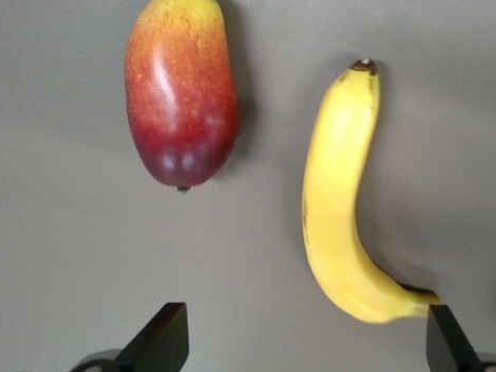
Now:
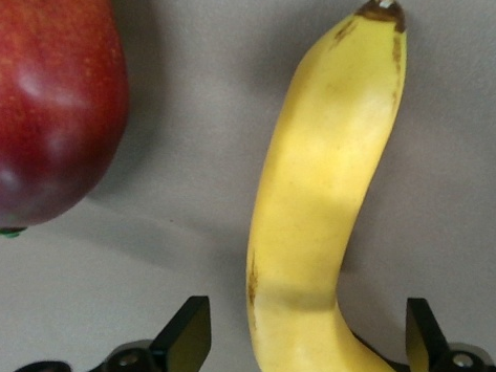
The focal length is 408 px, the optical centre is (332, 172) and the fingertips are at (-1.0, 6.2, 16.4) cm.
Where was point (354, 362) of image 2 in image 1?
[368, 271]
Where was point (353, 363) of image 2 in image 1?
[367, 271]
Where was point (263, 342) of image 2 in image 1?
[312, 251]
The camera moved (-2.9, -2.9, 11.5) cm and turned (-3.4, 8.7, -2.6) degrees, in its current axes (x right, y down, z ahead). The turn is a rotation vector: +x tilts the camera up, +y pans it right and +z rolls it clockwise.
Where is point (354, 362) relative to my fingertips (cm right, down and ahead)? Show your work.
In image 1: (368, 271)
Lens distortion: small
Corrected for the turn = (368, 271) rotated by (3.4, -8.7, 2.6) degrees = (302, 246)
Shift in y = 246 - 362 = -116 px
Pixels from centre = 246 - 172 = 74 px
Depth = (focal length * move down - pixels from centre * move ahead) / shift = (408 * (-2.9) - 74 * 11.5) / (-116) = (-1183.2 - 851) / (-116) = -2034.2 / (-116) = 17.5 cm
Right of the camera = (x - centre x) * depth / focal length = (354 - 332) * 17.5 / 408 = 0.9 cm
Down from the camera = (y - centre y) * depth / focal length = (362 - 172) * 17.5 / 408 = 8.1 cm
From the fingertips = (right, down, depth) - fingertips = (0.9, 8.1, 17.5) - (-1.0, 6.2, 16.4) = (1.9, 1.9, 1.1) cm
Between the fingers? no
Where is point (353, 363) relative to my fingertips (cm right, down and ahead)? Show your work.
In image 1: (367, 271)
Lens distortion: small
Corrected for the turn = (367, 271) rotated by (3.4, -8.7, 2.6) degrees = (301, 246)
Shift in y = 246 - 363 = -117 px
Pixels from centre = 246 - 172 = 74 px
Depth = (focal length * move down - pixels from centre * move ahead) / shift = (408 * (-2.9) - 74 * 11.5) / (-117) = (-1183.2 - 851) / (-117) = -2034.2 / (-117) = 17.4 cm
Right of the camera = (x - centre x) * depth / focal length = (353 - 332) * 17.4 / 408 = 0.9 cm
Down from the camera = (y - centre y) * depth / focal length = (363 - 172) * 17.4 / 408 = 8.1 cm
From the fingertips = (right, down, depth) - fingertips = (0.9, 8.1, 17.4) - (-1.0, 6.2, 16.4) = (1.9, 1.9, 1.0) cm
Between the fingers? no
